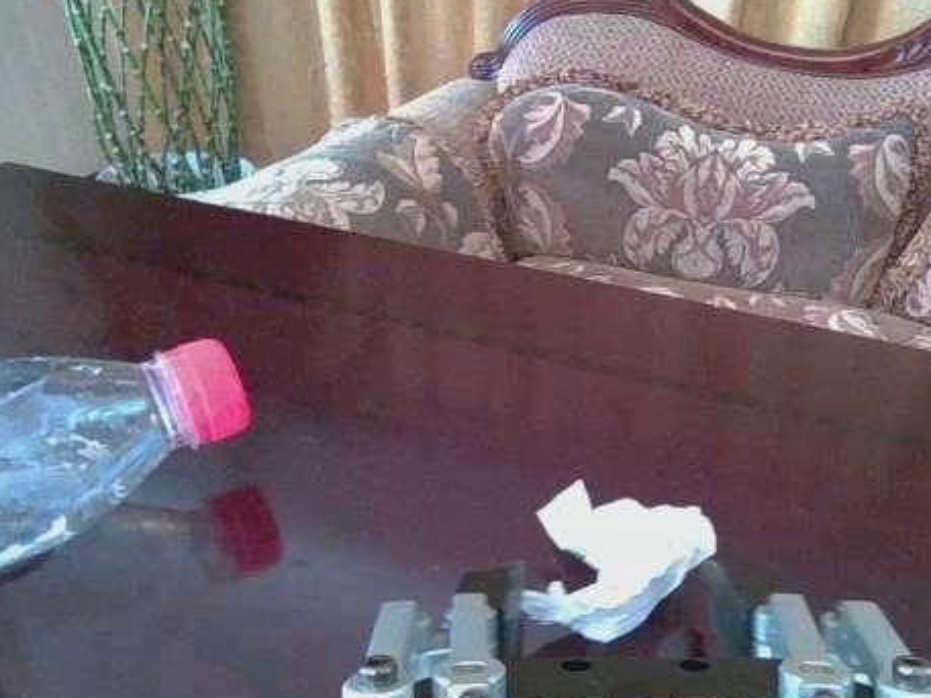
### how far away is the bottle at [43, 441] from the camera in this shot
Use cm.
22.0 cm

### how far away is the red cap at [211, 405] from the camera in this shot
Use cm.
25.1 cm

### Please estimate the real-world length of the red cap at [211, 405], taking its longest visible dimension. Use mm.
32 mm

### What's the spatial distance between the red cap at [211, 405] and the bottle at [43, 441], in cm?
4.6 cm

